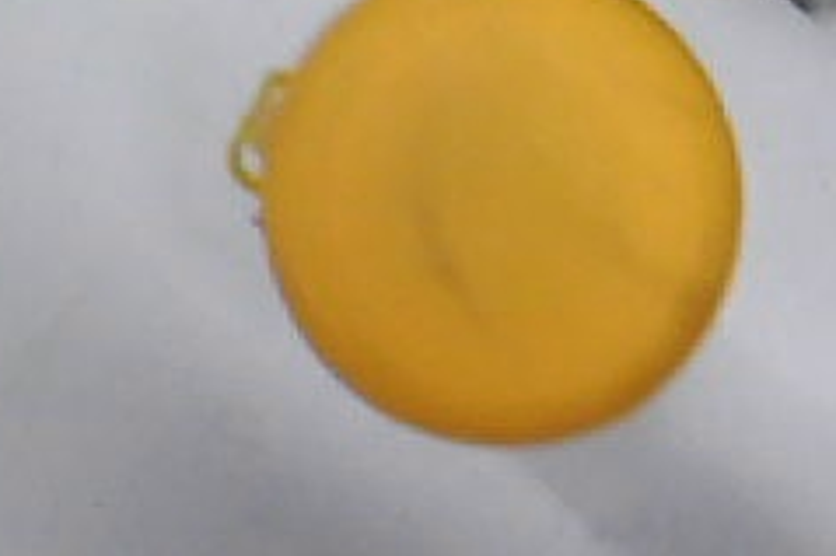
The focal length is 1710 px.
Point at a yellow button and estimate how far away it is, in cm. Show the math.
Position in the image: (494, 169)
Edges: (334, 24), (670, 375)
Size in the image = sqrt((670 - 334)**2 + (375 - 24)**2) = 486 px
Actual size ~ 3.8 cm
Distance = focal length * actual size / size in the image = 1710 * 3.8 / 486 = 13.4 cm
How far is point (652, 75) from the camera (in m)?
0.134
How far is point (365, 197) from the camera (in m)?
0.132
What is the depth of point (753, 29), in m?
0.209
